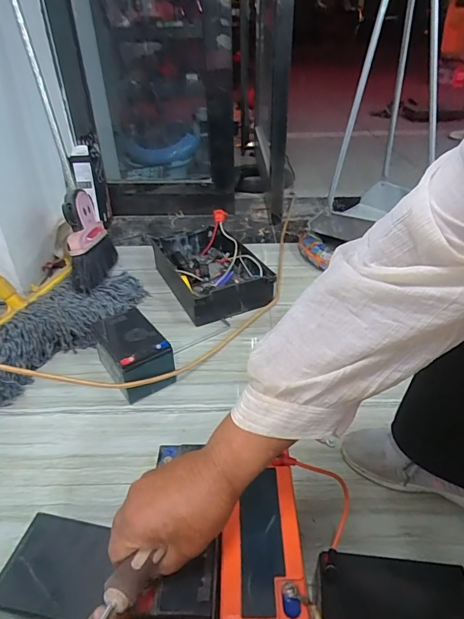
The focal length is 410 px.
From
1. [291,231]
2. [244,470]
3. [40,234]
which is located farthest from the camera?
[291,231]

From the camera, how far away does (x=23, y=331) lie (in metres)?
0.836

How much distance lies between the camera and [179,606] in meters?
0.352

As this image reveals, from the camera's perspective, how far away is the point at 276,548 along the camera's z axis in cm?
38.9

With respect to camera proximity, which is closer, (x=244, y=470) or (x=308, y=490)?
(x=244, y=470)

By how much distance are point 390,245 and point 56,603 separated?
0.477 metres

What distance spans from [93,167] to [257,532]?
4.108 feet

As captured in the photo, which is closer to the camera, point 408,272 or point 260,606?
point 408,272

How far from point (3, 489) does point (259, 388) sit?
52.7 cm

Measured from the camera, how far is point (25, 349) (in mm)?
817

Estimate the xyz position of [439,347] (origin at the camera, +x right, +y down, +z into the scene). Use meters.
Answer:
(0.148, 0.027, 0.294)

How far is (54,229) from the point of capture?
1.189m

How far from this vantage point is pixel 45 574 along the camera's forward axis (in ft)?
1.460

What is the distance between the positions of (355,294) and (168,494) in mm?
212

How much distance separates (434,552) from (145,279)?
87.6 centimetres

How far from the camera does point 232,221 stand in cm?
148.0

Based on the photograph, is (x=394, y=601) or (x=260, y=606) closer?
(x=260, y=606)

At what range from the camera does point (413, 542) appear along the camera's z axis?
21.86 inches

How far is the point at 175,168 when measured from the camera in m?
2.246

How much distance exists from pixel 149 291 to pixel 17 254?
1.162 feet

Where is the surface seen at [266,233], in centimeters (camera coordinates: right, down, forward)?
(11.5, -25.2, 137.1)

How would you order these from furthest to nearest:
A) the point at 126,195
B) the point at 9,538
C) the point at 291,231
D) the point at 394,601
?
1. the point at 126,195
2. the point at 291,231
3. the point at 9,538
4. the point at 394,601

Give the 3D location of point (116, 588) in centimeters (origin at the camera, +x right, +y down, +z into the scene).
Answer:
(-8.6, 20.7, 30.6)
